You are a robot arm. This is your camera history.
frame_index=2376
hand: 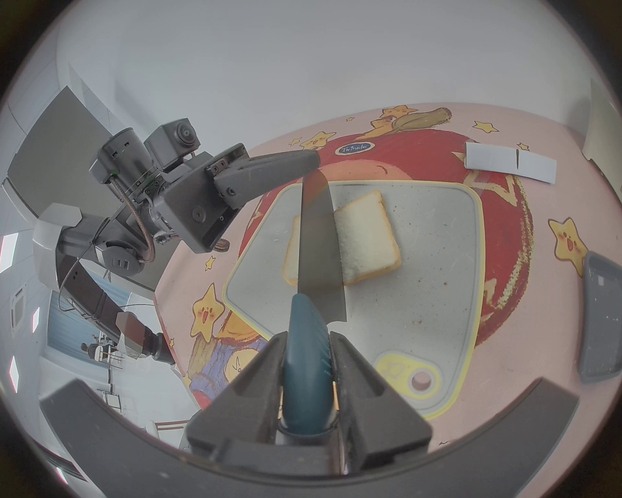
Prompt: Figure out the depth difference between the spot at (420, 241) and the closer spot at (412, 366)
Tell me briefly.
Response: 1.5 inches farther.

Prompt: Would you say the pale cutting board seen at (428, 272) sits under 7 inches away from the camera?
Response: Yep

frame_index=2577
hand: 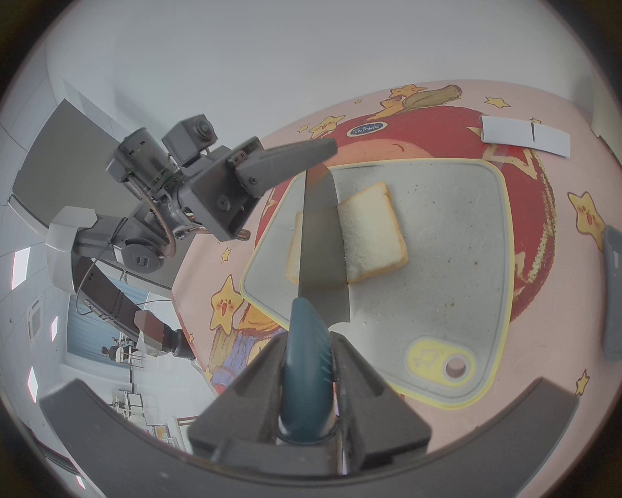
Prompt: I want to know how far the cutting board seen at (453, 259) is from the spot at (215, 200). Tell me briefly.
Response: My estimate is 6.6 inches.

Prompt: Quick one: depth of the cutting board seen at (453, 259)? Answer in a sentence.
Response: The camera is 3.7 inches from the cutting board seen at (453, 259).

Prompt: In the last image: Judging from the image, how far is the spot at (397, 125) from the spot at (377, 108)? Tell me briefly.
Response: Best guess: 3.5 inches.

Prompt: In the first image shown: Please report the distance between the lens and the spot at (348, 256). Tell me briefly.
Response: 5.4 inches or so.

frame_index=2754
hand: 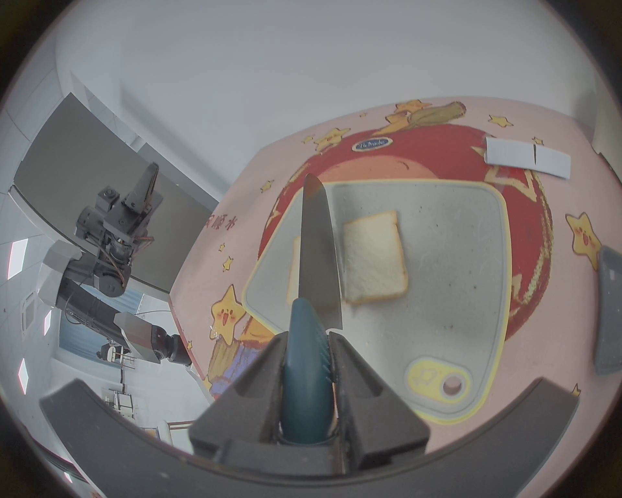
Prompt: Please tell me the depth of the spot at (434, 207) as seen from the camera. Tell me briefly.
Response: Roughly 5.2 inches from the viewpoint.

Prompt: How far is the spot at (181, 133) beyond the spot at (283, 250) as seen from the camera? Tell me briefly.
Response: The spot at (181, 133) is 15.2 inches farther back.

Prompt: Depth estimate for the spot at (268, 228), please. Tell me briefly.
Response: 10.1 inches from the camera.

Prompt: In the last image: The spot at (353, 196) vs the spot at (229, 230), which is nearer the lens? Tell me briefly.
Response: Going with the spot at (353, 196).

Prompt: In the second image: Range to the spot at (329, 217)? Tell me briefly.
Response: Close to 5.5 inches.

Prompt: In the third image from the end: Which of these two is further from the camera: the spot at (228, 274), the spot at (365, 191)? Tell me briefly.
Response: It would be the spot at (228, 274).

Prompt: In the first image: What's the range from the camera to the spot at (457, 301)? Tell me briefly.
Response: 3.6 inches from the camera.

